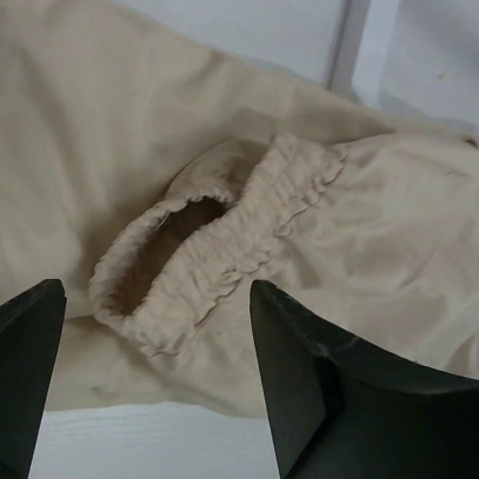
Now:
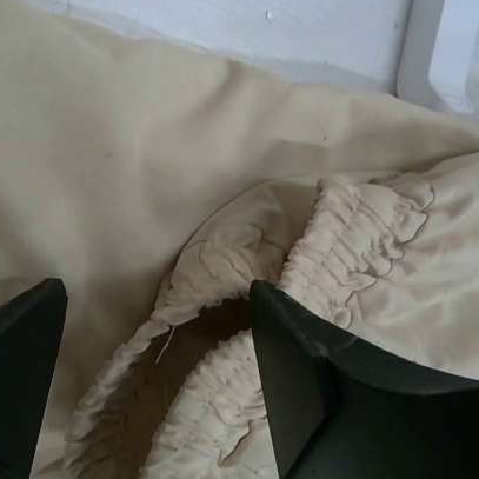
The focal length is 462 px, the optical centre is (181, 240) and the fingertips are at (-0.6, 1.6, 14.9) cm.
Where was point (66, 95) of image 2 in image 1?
[112, 49]
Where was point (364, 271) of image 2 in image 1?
[300, 198]
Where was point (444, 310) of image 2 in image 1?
[358, 242]
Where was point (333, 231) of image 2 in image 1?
[280, 164]
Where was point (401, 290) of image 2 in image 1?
[326, 217]
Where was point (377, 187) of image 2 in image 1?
[308, 141]
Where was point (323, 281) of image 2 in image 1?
[272, 199]
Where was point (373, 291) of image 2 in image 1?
[306, 214]
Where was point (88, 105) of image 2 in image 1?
[125, 58]
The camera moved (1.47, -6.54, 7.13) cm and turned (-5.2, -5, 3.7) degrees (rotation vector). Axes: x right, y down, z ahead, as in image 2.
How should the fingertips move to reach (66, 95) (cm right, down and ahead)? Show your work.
Match in image 1: (112, 49)
Lens distortion: small
Corrected for the turn = (112, 49) rotated by (5.2, 5, -3.7) degrees = (137, 4)
Shift in y = 4 − 95 = -91 px
Pixels from centre = 4 − 240 = -236 px
Depth = (focal length × move down − pixels from centre × move ahead) / shift = (462 × (-6.54) − (-236) × 7.13) / (-91) = (-3021.48 − (-1682.68)) / (-91) = -1338.8 / (-91) = 14.7 cm
Right of the camera = (x − centre x) × depth / focal length = (66 − 181) × 14.7 / 462 = -3.7 cm
Down from the camera = (y − centre y) × depth / focal length = (95 − 240) × 14.7 / 462 = -4.6 cm
From the fingertips = (right, down, depth) − fingertips = (-3.7, -4.6, 14.7) − (-0.6, 1.6, 14.9) = (-3.1, -6.2, -0.2) cm
Between the fingers? no
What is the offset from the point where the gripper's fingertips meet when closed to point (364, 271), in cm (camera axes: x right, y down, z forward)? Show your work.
Match in image 1: (300, 198)
Lens distortion: small
Corrected for the turn = (300, 198) rotated by (5.2, 5, -3.7) degrees = (342, 144)
Shift in y = 144 − 271 = -127 px
Pixels from centre = 144 − 240 = -96 px
Depth = (focal length × move down − pixels from centre × move ahead) / shift = (462 × (-6.54) − (-96) × 7.13) / (-127) = (-3021.48 − (-684.48)) / (-127) = -2337 / (-127) = 18.4 cm
Right of the camera = (x − centre x) × depth / focal length = (364 − 181) × 18.4 / 462 = 7.3 cm
Down from the camera = (y − centre y) × depth / focal length = (271 − 240) × 18.4 / 462 = 1.2 cm
From the fingertips = (right, down, depth) − fingertips = (7.3, 1.2, 18.4) − (-0.6, 1.6, 14.9) = (7.9, -0.4, 3.5) cm
Between the fingers? no
